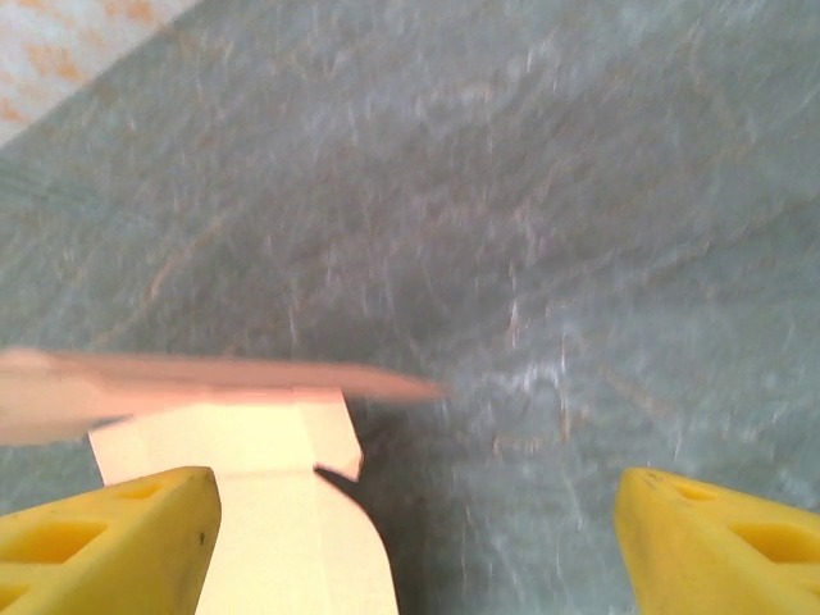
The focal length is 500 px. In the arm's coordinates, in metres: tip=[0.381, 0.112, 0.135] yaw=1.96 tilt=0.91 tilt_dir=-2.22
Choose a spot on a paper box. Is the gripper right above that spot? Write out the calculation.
Paper box: pixel (256, 500)
Where the gripper would land: (592, 471)
Error right in the image ≈ -0.143 m
Error up in the image ≈ -0.013 m
Image right, in the arm's axes = (cos(yaw), sin(yaw)) = (cos(1.96), sin(1.96)) = (-0.379, 0.925)
Image up, in the arm's axes = (-sin(yaw), cos(yaw)) = (-0.925, -0.379)
Move = error right × image right + error up × image up = -0.143 × (-0.379, 0.925) + (-0.013) × (-0.925, -0.379) = (0.066, -0.127) m
New position = tip + move = (0.381, 0.112) + (0.066, -0.127) = (0.447, -0.015) m
Length of the move = √(0.066² + (-0.127)²) = 0.143 m
Lined up (within 0.02 m)? 0.143 ≥ 0.02, so no
